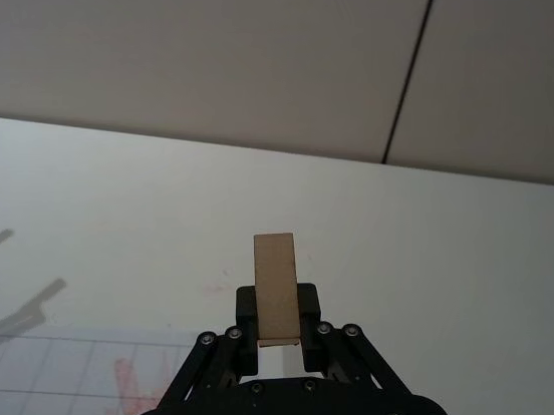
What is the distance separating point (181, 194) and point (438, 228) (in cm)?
26.1

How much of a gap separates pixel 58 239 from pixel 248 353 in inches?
11.29

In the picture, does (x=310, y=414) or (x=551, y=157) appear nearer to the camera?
(x=310, y=414)

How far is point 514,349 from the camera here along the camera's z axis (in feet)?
1.055

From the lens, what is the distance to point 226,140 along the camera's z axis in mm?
481

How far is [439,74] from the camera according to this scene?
15.49 inches

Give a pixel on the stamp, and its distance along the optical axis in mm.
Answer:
[276,287], 165 mm

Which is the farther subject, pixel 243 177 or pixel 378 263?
pixel 243 177

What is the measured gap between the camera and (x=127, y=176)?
0.414 metres

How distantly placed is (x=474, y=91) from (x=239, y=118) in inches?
9.93

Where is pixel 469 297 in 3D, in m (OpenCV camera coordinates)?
(0.168, 0.078, 0.348)

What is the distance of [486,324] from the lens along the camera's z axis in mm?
334

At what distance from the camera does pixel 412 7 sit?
356 millimetres

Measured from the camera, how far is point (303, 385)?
0.111 m

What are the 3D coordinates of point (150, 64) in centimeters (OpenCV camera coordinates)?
(-14.1, -15.9, 42.8)

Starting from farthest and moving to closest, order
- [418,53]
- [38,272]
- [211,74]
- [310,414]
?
[211,74]
[418,53]
[38,272]
[310,414]

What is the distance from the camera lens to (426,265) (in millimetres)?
368

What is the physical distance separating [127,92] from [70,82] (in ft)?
0.235
